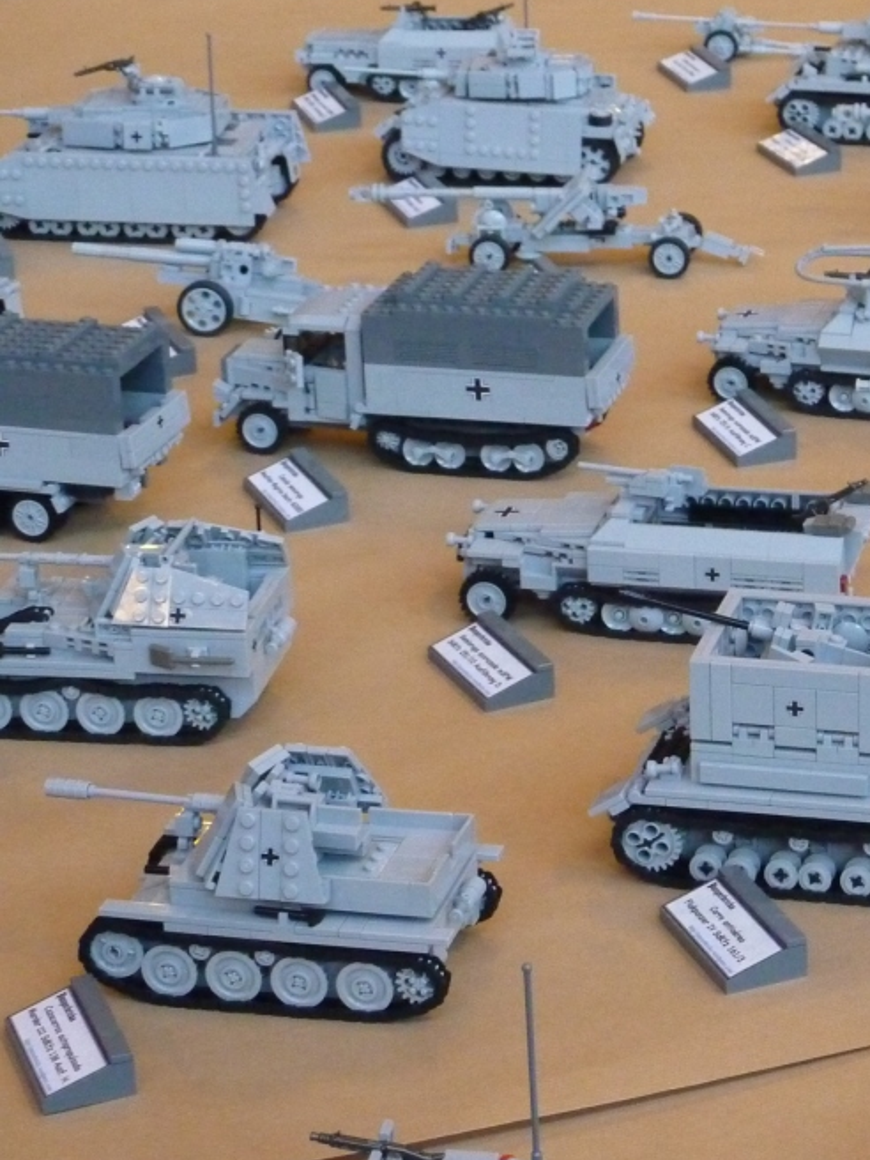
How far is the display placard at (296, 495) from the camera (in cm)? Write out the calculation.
Edges: (293, 448), (338, 524)
Real size ≈ 4.3 cm
Apparent size = √((338 − 293)² + (524 − 448)²) = 88 px
Focal length ≈ 3290 px
Distance = focal length × real size ÷ apparent size = 3290 × 4.3 ÷ 88 = 160.8 cm
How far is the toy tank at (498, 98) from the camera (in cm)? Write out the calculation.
Edges: (378, 128), (648, 126)
Real size ≈ 16.5 cm
Apparent size = √((648 − 378)² + (128 − 126)²) = 270 px
Distance = focal length × real size ÷ apparent size = 3290 × 16.5 ÷ 270 = 201.1 cm
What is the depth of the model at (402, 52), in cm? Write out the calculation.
Edges: (307, 81), (510, 11)
Real size ≈ 14.5 cm
Apparent size = √((510 − 307)² + (81 − 11)²) = 215 px
Distance = focal length × real size ÷ apparent size = 3290 × 14.5 ÷ 215 = 221.9 cm
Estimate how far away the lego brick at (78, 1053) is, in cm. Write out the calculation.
Edges: (73, 978), (130, 1095)
Real size ≈ 4.5 cm
Apparent size = √((130 − 73)² + (1095 − 978)²) = 130 px
Distance = focal length × real size ÷ apparent size = 3290 × 4.5 ÷ 130 = 113.9 cm
